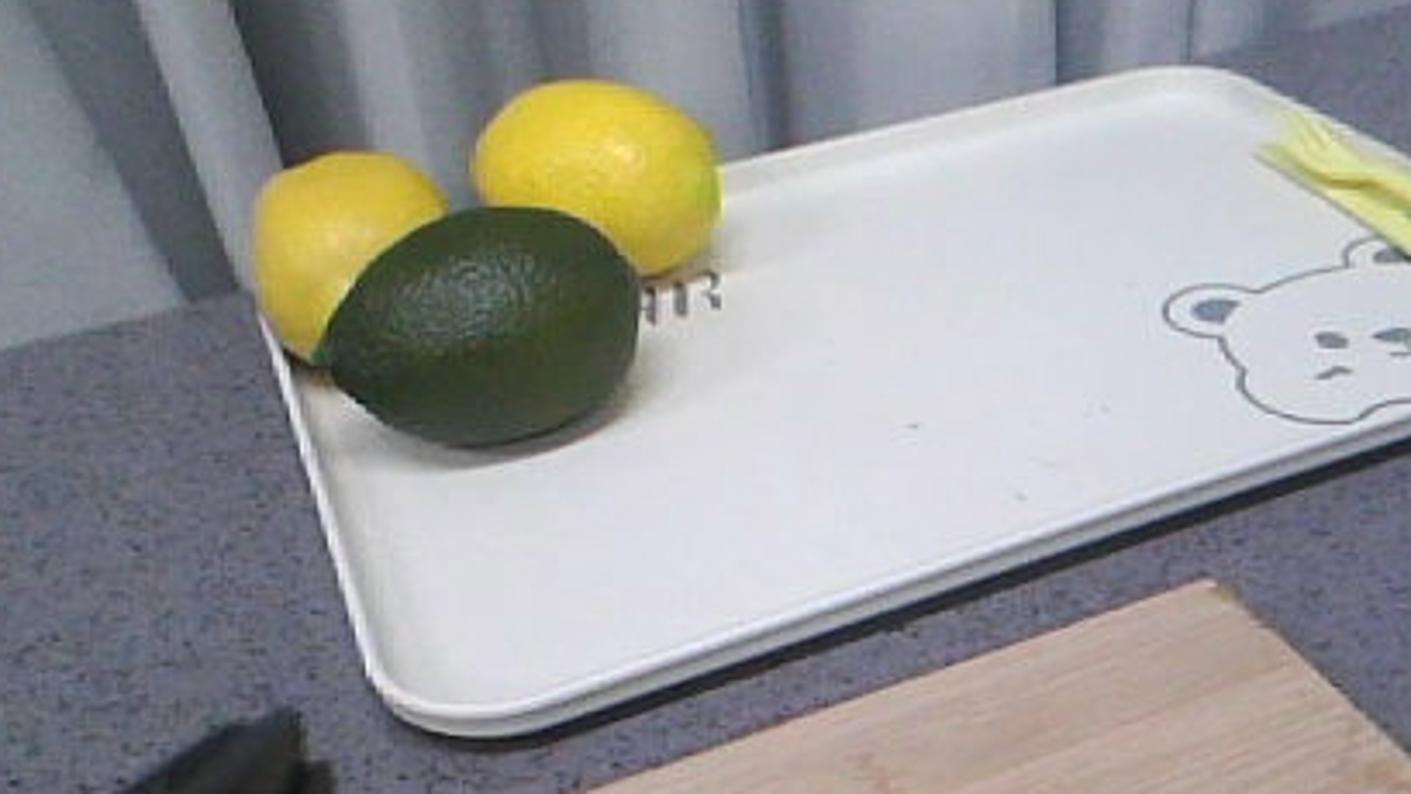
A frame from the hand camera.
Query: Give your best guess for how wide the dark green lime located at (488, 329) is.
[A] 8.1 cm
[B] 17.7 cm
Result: A
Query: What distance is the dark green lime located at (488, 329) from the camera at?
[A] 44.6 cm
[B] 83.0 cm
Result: A
